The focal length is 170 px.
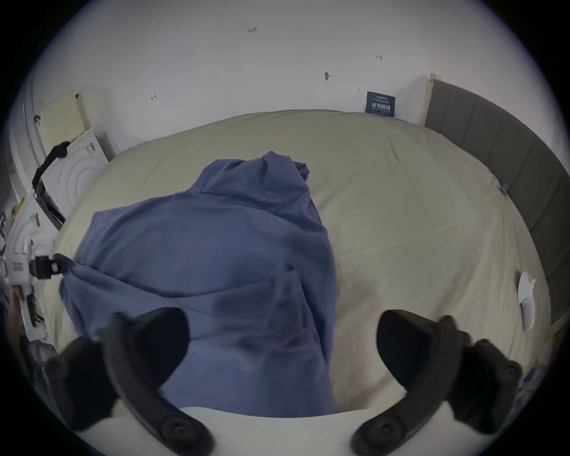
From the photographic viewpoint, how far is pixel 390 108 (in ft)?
2.169

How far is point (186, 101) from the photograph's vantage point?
0.656 m

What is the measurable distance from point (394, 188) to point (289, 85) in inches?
29.72

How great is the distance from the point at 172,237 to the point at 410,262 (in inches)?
13.28

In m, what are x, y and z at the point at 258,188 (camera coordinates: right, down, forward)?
(-0.037, -0.055, 0.229)

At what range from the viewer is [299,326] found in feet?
0.472

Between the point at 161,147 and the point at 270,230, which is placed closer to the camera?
the point at 270,230

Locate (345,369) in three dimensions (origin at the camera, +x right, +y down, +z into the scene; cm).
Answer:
(5.8, 13.6, 11.9)

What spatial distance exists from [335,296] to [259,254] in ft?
0.320

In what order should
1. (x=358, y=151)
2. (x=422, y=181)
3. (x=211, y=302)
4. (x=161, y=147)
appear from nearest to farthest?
(x=211, y=302), (x=422, y=181), (x=358, y=151), (x=161, y=147)

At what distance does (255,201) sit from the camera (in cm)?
22.8

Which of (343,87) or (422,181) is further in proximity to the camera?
(343,87)

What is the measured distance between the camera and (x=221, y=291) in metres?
0.169

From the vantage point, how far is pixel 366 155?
34.2 centimetres

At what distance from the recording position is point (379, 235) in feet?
0.684

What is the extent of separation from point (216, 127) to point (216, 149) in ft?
0.911

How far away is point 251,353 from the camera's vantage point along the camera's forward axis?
0.417 ft

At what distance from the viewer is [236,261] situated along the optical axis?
190mm

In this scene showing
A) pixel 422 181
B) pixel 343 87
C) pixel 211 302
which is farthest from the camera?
pixel 343 87

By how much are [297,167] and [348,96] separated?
2.518 feet

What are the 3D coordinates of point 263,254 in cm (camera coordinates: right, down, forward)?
(-2.5, 3.0, 19.2)

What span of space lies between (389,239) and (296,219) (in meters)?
0.132

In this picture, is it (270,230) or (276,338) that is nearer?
(276,338)
